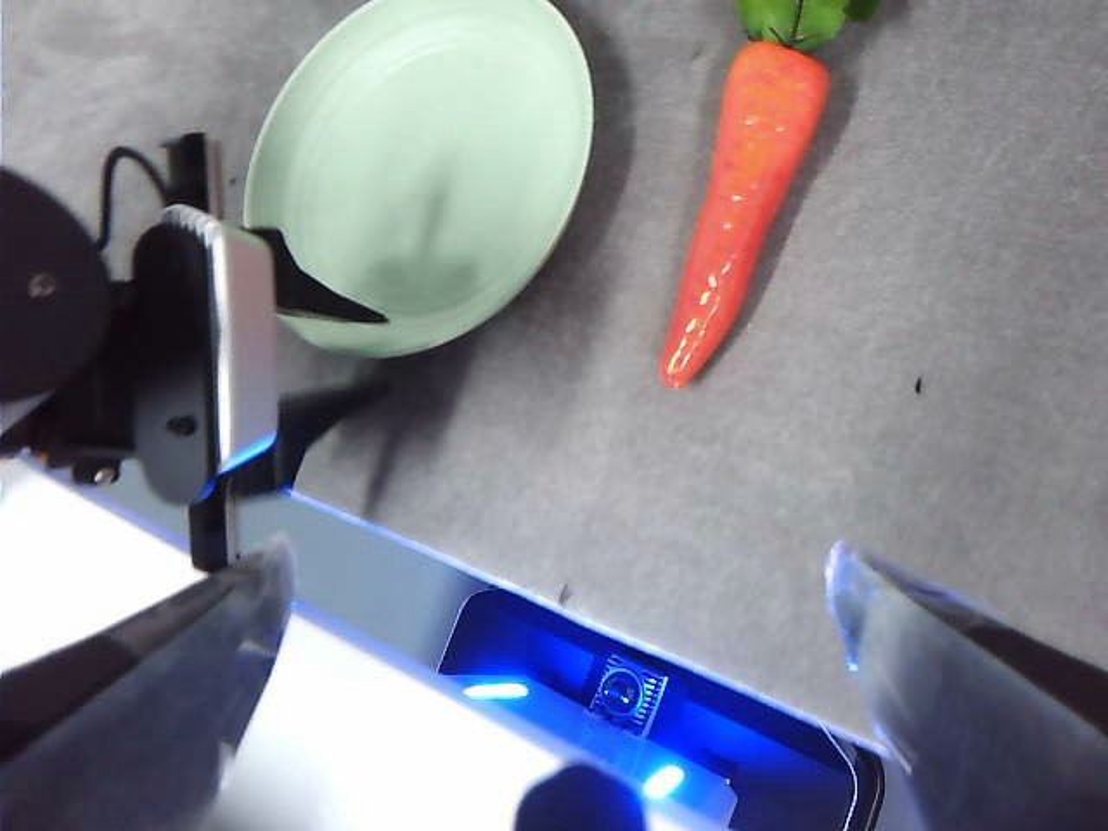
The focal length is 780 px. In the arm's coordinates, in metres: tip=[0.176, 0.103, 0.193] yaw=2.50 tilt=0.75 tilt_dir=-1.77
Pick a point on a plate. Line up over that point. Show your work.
Plate: at (435, 158)
Going straight down, the gripper lands at: (740, 611)
Gap right in the image: about -0.147 m
Gap up in the image: about 0.231 m
Image right, in the arm's axes = (cos(yaw), sin(yaw)) = (cos(2.50), sin(2.50)) = (-0.801, 0.598)
Image up, in the arm's axes = (-sin(yaw), cos(yaw)) = (-0.598, -0.801)
Move = gap right * image right + gap up * image up = -0.147 * (-0.801, 0.598) + 0.231 * (-0.598, -0.801) = (-0.020, -0.273) m
Goal = tip + move = (0.176, 0.103) + (-0.020, -0.273) = (0.156, -0.170) m
Distance to move = sqrt((-0.020)^2 + (-0.273)^2) = 0.274 m
Lined up before the move (within 0.02 m)? 0.274 >= 0.02, so no
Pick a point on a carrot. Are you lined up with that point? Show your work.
Carrot: at (743, 189)
Going straight down, the gripper lands at: (740, 611)
Gap right in the image: about 0.016 m
Gap up in the image: about 0.158 m
Image right, in the arm's axes = (cos(yaw), sin(yaw)) = (cos(2.50), sin(2.50)) = (-0.801, 0.598)
Image up, in the arm's axes = (-sin(yaw), cos(yaw)) = (-0.598, -0.801)
Move = gap right * image right + gap up * image up = 0.016 * (-0.801, 0.598) + 0.158 * (-0.598, -0.801) = (-0.107, -0.117) m
Goal = tip + move = (0.176, 0.103) + (-0.107, -0.117) = (0.069, -0.014) m
Distance to move = sqrt((-0.107)^2 + (-0.117)^2) = 0.159 m
Lined up (within 0.02 m)? 0.159 >= 0.02, so no
